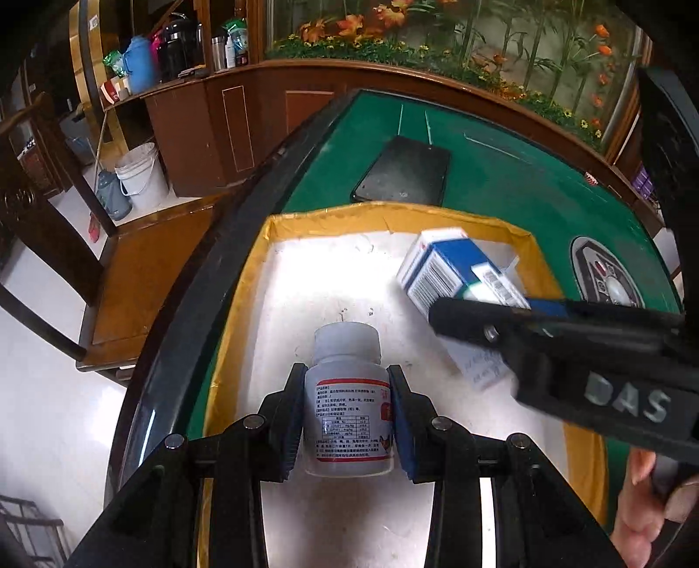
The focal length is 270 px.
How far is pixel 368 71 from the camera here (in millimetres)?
781

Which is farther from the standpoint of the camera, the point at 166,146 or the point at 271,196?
the point at 166,146

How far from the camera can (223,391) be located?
4.23 inches

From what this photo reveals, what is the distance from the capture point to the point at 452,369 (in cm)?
14.1

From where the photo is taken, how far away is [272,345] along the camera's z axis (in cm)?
14.2

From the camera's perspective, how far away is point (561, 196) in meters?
0.29

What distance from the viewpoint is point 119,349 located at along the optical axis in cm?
37.5

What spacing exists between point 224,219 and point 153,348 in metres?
0.11

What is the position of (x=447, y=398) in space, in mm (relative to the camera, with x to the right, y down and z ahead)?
(56, 53, 133)

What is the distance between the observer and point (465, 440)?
6.5 cm

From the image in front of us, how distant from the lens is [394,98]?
41.4 cm

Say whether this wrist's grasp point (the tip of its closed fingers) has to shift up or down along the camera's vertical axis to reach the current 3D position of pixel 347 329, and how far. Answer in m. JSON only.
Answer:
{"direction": "up", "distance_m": 0.025}

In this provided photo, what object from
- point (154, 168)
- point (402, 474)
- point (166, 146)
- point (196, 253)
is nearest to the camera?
point (402, 474)

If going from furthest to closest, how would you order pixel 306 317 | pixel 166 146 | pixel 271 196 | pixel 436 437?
pixel 166 146
pixel 271 196
pixel 306 317
pixel 436 437

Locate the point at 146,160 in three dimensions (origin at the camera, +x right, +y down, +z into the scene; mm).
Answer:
(-1149, -821, 1067)

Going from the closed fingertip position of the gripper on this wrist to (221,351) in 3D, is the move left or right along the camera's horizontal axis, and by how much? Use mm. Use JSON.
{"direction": "left", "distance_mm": 56}

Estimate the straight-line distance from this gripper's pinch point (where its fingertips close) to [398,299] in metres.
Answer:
0.06

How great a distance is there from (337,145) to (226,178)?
1241 millimetres

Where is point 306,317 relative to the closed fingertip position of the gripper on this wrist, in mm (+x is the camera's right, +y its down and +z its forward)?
(-22, -26, 21)

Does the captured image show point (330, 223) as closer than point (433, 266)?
No

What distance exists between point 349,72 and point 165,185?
1.27 metres

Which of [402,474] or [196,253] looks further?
[196,253]

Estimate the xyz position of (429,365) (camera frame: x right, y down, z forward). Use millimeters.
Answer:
(47, 35, 141)

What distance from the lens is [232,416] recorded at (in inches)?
4.40

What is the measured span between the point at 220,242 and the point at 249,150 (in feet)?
4.25

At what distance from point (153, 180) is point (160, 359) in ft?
5.47

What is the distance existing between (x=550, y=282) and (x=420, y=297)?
9.3 centimetres
